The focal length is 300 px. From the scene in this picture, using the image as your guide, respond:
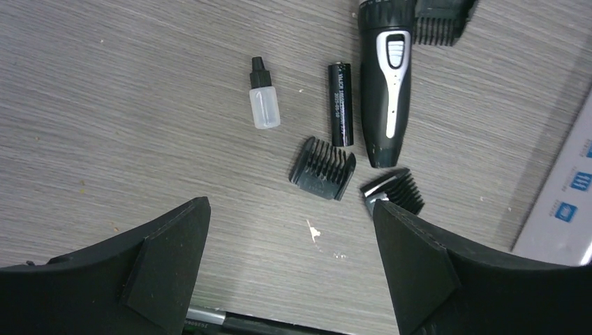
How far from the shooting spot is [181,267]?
0.114 meters

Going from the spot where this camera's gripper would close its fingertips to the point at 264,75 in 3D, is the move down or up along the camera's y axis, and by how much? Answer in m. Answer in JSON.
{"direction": "up", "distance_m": 0.088}

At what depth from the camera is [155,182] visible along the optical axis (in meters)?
0.253

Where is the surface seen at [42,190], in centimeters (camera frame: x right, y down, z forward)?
(-20.7, 1.9, 24.4)

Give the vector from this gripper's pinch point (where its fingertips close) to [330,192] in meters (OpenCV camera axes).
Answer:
(0.033, 0.002, 0.111)

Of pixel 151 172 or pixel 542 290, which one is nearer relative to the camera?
pixel 542 290

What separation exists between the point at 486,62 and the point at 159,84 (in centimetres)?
27.6

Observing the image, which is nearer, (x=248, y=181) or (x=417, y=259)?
(x=417, y=259)

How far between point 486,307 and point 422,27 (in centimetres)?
24.0

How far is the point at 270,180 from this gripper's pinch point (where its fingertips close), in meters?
0.116

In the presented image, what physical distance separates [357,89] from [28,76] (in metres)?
0.255

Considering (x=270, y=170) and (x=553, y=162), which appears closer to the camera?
(x=270, y=170)

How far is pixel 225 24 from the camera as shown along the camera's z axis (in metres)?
0.232

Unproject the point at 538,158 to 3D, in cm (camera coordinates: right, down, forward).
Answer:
(23.5, -0.9, 28.8)

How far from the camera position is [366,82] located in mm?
226

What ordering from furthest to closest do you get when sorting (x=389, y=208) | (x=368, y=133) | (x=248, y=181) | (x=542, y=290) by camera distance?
1. (x=248, y=181)
2. (x=368, y=133)
3. (x=389, y=208)
4. (x=542, y=290)

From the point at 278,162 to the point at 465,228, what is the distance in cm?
19.8

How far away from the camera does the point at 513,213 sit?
11.77 inches

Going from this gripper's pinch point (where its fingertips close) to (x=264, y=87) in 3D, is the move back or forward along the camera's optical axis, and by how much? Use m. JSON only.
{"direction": "forward", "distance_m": 0.079}

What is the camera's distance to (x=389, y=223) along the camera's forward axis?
124mm

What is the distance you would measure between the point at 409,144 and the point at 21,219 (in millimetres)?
336

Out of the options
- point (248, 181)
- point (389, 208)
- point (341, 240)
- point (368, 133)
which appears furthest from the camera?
point (341, 240)

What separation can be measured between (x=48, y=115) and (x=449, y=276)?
28.7 cm

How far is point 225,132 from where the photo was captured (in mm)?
250

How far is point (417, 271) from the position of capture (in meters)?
0.097

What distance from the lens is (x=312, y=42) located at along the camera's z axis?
242mm

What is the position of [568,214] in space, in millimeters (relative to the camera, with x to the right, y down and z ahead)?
(241, 41, 263)
